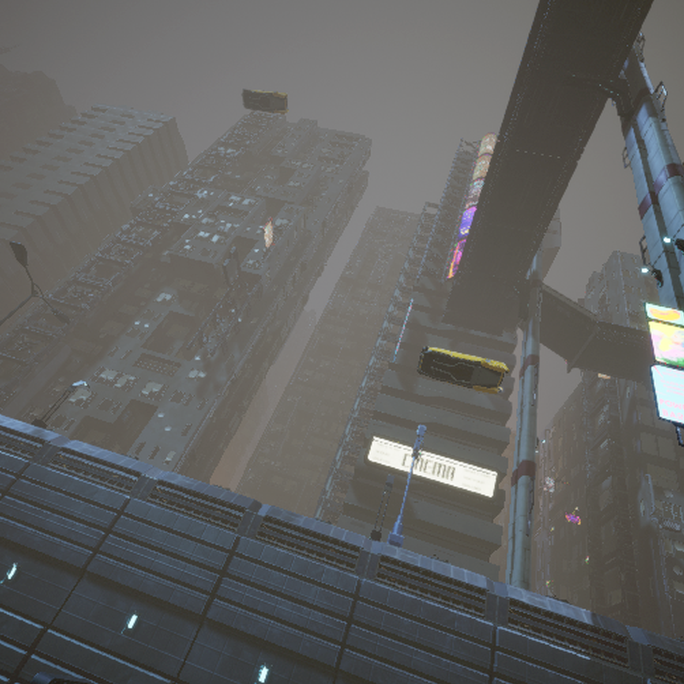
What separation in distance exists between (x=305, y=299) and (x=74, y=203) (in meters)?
38.2

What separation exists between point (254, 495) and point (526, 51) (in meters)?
57.0

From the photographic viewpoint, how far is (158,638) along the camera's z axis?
17.3 metres

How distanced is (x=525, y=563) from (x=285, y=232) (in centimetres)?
4552

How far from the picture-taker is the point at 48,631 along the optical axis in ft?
56.2

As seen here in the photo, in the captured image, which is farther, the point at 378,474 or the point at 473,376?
the point at 378,474

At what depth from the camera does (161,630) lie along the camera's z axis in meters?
17.5

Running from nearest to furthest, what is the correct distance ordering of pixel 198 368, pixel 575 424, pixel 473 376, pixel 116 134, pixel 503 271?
pixel 473 376 → pixel 503 271 → pixel 198 368 → pixel 575 424 → pixel 116 134

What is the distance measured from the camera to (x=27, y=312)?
161 ft

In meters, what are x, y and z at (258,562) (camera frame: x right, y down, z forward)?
(-3.89, 10.18, 19.38)

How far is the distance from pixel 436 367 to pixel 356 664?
13966 millimetres

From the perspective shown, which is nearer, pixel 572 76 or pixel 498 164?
pixel 572 76

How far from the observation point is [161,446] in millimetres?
38537

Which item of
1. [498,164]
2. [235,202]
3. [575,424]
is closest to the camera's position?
[498,164]

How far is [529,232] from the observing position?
3655 cm

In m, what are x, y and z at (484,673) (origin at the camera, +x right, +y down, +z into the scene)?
(5.75, 13.47, 16.89)

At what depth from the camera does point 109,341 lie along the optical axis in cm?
4671

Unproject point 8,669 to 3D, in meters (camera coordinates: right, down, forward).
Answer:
(-13.21, 12.99, 16.19)

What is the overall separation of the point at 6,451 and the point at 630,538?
42.7 metres

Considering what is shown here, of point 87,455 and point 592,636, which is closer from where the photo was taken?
point 592,636

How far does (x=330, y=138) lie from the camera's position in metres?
81.3

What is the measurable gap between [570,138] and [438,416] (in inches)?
908

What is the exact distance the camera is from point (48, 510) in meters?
20.7
